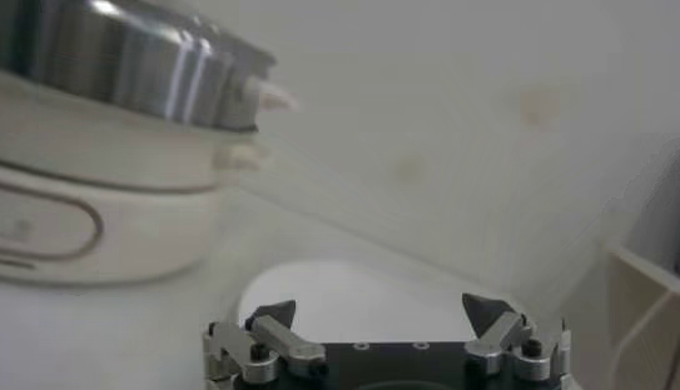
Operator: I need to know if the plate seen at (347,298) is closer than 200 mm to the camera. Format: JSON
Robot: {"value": false}
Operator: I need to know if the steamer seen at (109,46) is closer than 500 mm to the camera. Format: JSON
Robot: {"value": true}
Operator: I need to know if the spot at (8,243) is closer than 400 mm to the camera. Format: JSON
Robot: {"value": true}
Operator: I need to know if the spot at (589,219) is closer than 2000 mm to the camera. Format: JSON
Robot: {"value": true}
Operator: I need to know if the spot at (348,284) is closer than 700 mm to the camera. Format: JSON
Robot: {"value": true}
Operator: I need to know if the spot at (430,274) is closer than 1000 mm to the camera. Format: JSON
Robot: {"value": true}
